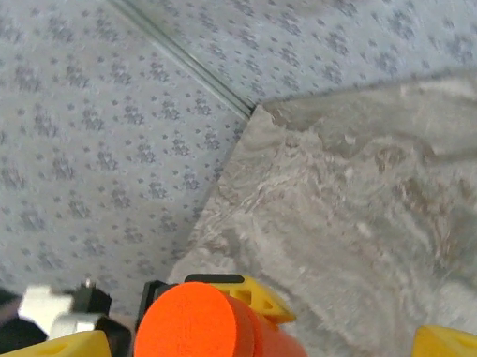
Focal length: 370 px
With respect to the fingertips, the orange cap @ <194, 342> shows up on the left side of the frame.
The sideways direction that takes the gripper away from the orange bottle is right.
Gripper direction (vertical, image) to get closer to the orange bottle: down.
